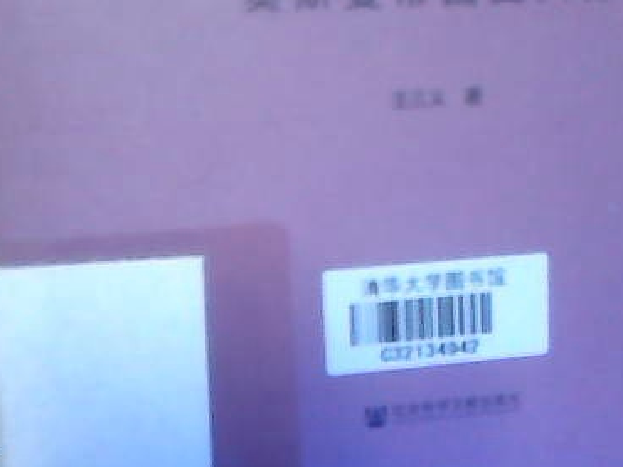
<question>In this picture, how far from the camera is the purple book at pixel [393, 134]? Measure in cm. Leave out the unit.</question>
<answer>10.9</answer>
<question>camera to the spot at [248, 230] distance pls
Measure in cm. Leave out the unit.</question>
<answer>10.8</answer>
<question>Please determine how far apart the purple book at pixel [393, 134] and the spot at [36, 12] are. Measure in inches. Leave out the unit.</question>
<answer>2.0</answer>
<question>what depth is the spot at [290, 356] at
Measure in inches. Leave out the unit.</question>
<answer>4.5</answer>
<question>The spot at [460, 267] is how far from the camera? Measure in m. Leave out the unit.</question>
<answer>0.116</answer>
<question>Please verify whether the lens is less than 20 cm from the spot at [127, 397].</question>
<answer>Yes.</answer>
